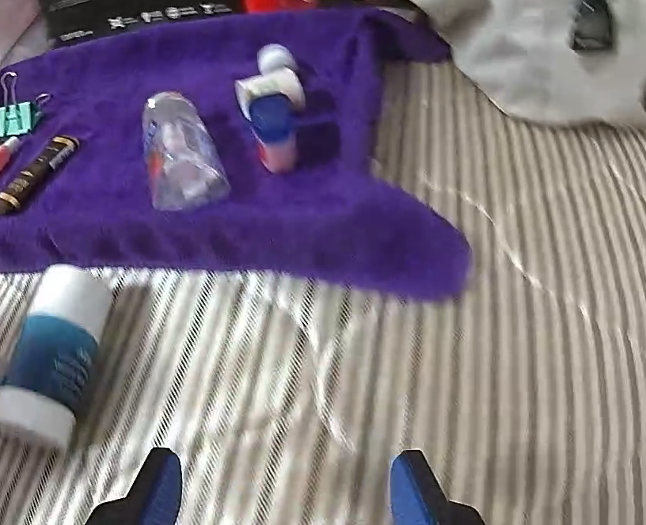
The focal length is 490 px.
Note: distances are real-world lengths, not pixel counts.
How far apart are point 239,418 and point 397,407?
6.1cm

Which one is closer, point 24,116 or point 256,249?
point 256,249

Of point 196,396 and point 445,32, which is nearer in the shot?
point 196,396

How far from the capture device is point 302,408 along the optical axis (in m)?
0.178

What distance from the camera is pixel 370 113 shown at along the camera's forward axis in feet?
0.816

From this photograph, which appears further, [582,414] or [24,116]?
[24,116]

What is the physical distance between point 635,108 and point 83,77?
0.402 m

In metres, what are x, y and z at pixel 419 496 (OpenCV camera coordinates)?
(0.021, 0.048, 0.092)

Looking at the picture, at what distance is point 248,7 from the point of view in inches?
15.16

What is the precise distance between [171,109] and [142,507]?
0.220 meters

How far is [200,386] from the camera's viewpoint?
188 millimetres

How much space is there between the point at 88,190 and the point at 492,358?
240mm

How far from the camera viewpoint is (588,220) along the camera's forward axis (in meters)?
0.226

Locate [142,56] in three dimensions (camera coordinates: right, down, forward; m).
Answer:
(-0.138, -0.168, 0.343)

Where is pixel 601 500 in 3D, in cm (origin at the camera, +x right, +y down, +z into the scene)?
(10.7, 8.4, 14.4)

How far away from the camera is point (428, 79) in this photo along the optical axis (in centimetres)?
31.3

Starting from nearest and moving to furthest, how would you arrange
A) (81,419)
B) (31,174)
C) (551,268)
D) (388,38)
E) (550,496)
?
1. (550,496)
2. (81,419)
3. (551,268)
4. (31,174)
5. (388,38)

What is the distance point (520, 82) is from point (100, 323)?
10.04 inches

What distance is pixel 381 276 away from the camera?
0.200 metres

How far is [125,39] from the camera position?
338mm

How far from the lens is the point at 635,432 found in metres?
0.158

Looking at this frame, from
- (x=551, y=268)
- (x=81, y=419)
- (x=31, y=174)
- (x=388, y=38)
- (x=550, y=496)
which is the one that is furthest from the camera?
(x=388, y=38)

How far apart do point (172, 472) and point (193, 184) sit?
0.159 m
